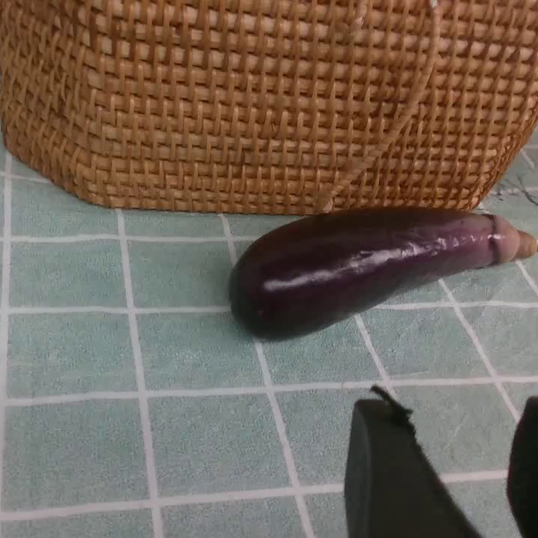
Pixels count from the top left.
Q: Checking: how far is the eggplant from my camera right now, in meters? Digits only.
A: 0.259
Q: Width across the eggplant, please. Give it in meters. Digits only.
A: 0.039
